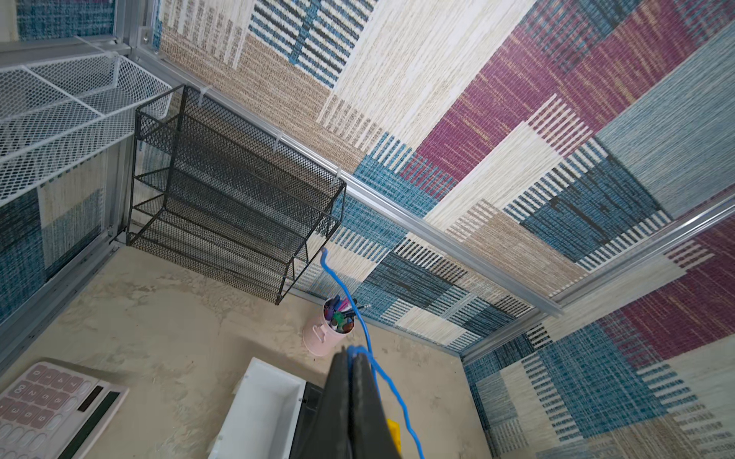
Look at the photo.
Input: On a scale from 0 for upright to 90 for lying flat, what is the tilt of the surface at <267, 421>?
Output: 87 degrees
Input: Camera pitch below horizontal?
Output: 30 degrees
